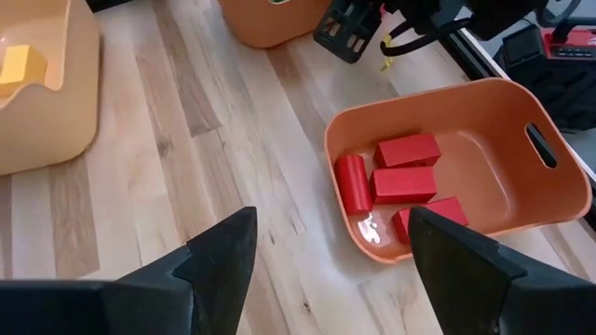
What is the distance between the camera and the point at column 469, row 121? It's about 0.345 meters away.
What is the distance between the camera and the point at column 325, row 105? It's about 0.384 meters away.
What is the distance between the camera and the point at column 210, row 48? It's about 0.434 meters away.
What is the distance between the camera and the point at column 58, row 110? It's about 0.319 meters away.
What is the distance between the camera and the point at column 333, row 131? It's about 0.304 meters away.
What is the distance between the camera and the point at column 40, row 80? It's about 0.413 meters away.
